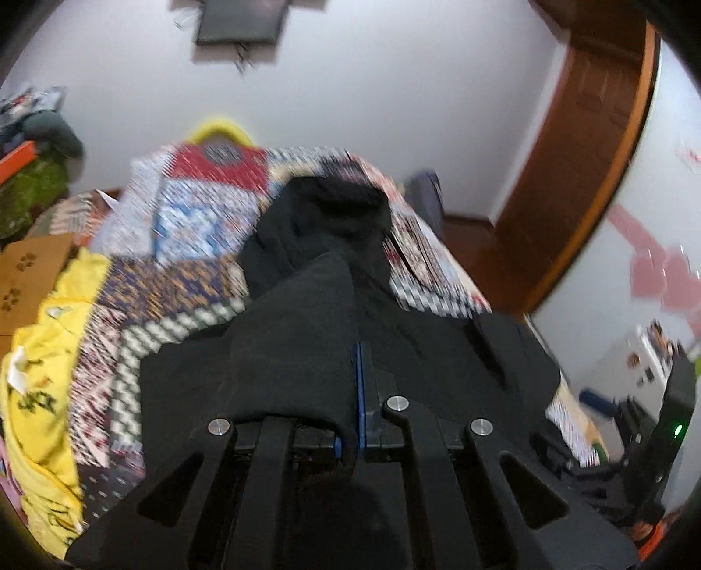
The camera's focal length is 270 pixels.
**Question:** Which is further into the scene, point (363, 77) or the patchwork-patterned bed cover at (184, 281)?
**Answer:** point (363, 77)

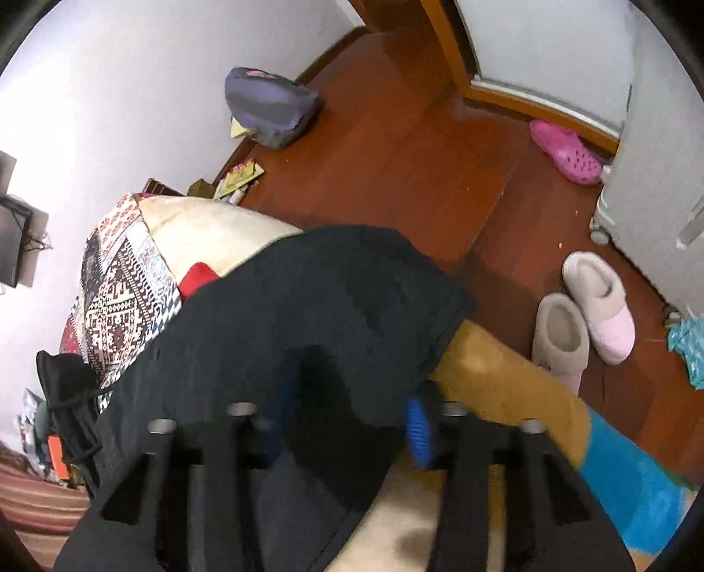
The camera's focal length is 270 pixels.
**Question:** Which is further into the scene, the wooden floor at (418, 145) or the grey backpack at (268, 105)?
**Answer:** the grey backpack

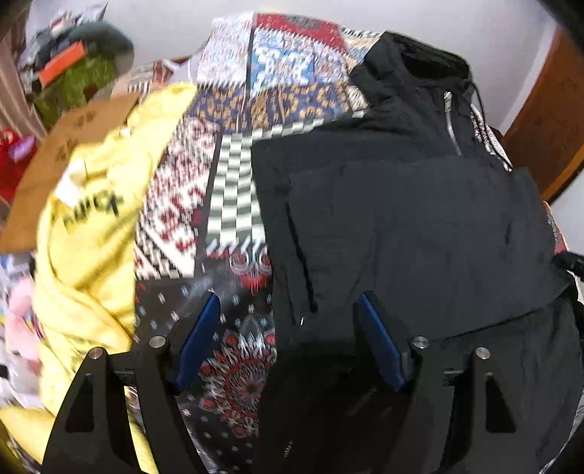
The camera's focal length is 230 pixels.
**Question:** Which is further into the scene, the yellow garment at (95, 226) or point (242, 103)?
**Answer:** point (242, 103)

